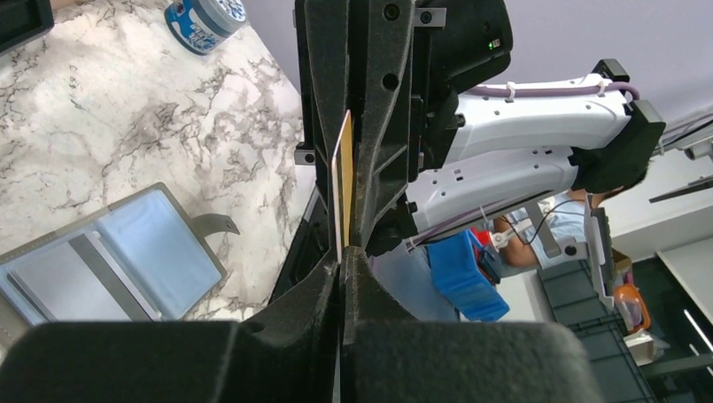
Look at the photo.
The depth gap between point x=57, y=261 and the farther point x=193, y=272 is 3.5 inches.
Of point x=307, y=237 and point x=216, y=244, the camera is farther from point x=307, y=237.
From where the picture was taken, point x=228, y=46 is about 21.7 inches away.
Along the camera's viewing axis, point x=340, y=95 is 7.1 inches out.
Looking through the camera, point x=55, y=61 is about 12.2 inches away.
